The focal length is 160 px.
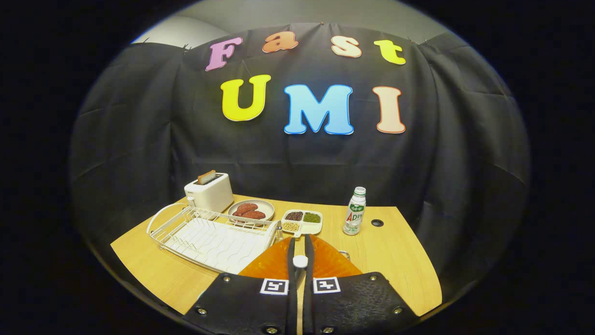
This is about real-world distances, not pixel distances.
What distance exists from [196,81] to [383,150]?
1.28 m

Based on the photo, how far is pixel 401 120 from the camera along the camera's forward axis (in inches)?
26.81

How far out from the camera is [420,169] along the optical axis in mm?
701

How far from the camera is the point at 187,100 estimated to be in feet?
2.60

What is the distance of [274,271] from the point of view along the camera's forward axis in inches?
2.92

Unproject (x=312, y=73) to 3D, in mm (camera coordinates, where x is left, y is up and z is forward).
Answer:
(-75, 586, 715)

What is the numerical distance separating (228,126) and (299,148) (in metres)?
0.44

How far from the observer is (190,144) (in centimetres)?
85.3

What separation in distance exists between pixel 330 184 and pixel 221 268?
683 millimetres

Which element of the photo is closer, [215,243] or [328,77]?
[215,243]

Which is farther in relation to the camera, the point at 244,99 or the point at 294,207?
the point at 244,99

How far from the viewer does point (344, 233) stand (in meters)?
0.51

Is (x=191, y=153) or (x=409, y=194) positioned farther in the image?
(x=191, y=153)

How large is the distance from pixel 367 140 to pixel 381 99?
28.1 cm

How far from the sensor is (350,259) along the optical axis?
381mm

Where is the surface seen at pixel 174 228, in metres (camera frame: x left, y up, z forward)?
(0.498, -0.270, 0.444)

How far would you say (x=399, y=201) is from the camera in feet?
2.53

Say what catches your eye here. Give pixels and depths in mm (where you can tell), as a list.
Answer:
- square black-and-white marker (274, 286): 57 mm
- counter (399, 265): 309 mm
- orange plate (326, 263)
- small white round knob (301, 261)
